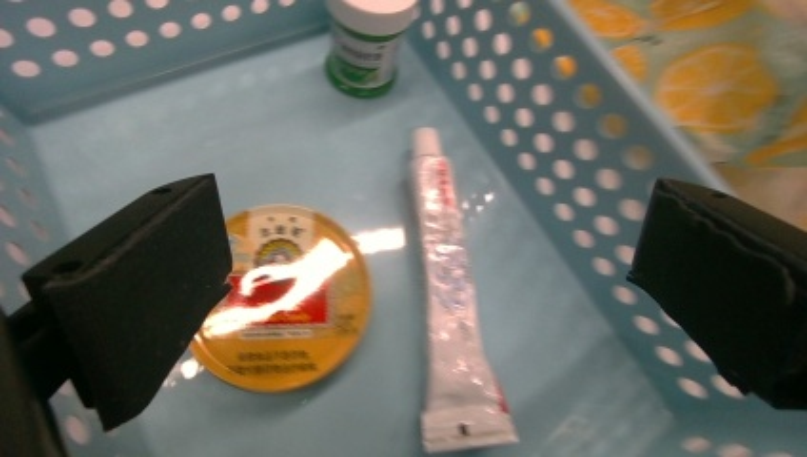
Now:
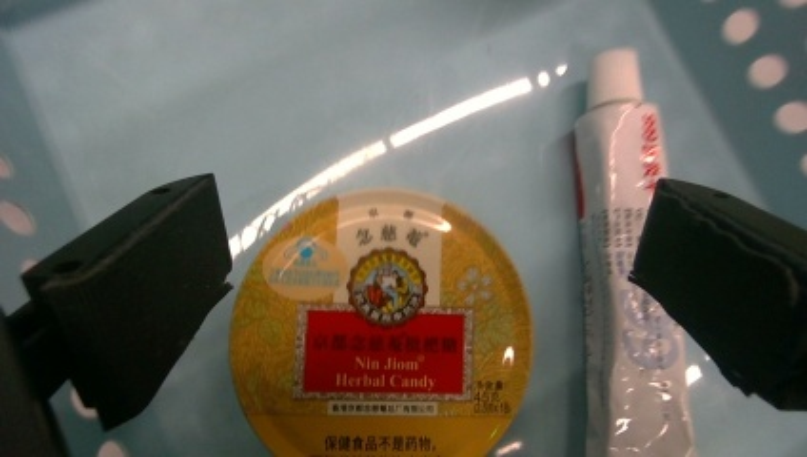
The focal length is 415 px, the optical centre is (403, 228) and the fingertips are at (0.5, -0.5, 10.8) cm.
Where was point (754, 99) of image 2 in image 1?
[507, 153]
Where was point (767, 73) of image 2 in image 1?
[508, 138]
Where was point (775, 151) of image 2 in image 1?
[522, 178]
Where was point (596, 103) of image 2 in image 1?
[413, 157]
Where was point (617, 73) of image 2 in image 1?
[424, 140]
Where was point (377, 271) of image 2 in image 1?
[272, 251]
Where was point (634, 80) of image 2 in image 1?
[435, 144]
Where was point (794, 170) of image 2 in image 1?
[534, 190]
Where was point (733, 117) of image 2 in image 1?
[503, 164]
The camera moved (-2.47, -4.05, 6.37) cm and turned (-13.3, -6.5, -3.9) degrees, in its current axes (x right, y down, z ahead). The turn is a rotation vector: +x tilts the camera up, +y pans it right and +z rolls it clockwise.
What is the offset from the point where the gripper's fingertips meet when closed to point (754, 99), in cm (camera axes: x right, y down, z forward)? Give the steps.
Match in image 1: (507, 153)
Lens distortion: small
With the camera's turn undone = (507, 153) rotated by (13.3, 6.5, 3.9) degrees = (578, 52)
Disparity in x = 578 - 754 = -176 px
Pixels from centre = 578 - 403 = 175 px
Depth = (focal length * move right - pixels from centre * move ahead) / disparity = (415 * (-2.47) - 175 * 6.37) / (-176) = (-1025.05 - 1114.75) / (-176) = -2139.8 / (-176) = 12.2 cm
Right of the camera ≈ 10.5 cm
Down from the camera ≈ -3.8 cm
From the fingertips = (right, down, depth) - fingertips = (10.5, -3.8, 12.2) - (0.5, -0.5, 10.8) = (10.0, -3.3, 1.4) cm
Between the fingers? no
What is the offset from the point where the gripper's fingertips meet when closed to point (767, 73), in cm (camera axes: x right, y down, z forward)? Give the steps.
Match in image 1: (508, 138)
Lens distortion: small
With the camera's turn undone = (508, 138) rotated by (13.3, 6.5, 3.9) degrees = (581, 34)
Disparity in x = 581 - 767 = -186 px
Pixels from centre = 581 - 403 = 178 px
Depth = (focal length * move right - pixels from centre * move ahead) / disparity = (415 * (-2.47) - 178 * 6.37) / (-186) = (-1025.05 - 1133.86) / (-186) = -2158.91 / (-186) = 11.6 cm
Right of the camera = (x - centre x) * depth / focal length = (767 - 403) * 11.6 / 415 = 10.2 cm
Down from the camera = (y - centre y) * depth / focal length = (73 - 228) * 11.6 / 415 = -4.3 cm
From the fingertips = (right, down, depth) - fingertips = (10.2, -4.3, 11.6) - (0.5, -0.5, 10.8) = (9.7, -3.8, 0.8) cm
Between the fingers? no
